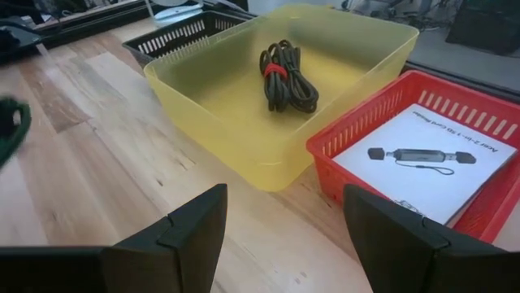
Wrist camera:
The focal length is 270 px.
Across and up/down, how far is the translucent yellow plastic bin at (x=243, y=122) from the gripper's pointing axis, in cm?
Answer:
Left by 3.1cm, down by 2.3cm.
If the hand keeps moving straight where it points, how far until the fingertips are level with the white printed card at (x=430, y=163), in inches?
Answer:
Around 3.3in.
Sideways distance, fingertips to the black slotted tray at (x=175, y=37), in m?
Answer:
Left by 0.140m.
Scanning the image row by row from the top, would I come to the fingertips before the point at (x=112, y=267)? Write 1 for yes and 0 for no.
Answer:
1.
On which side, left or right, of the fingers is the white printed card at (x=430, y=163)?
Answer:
Right.
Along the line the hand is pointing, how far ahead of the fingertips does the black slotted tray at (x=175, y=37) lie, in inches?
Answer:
Around 13.2in.
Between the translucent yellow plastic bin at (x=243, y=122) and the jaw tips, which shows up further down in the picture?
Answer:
The jaw tips.
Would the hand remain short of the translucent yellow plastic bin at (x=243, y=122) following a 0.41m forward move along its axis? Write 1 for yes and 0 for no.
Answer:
0
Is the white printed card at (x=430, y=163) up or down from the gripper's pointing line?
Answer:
Down.
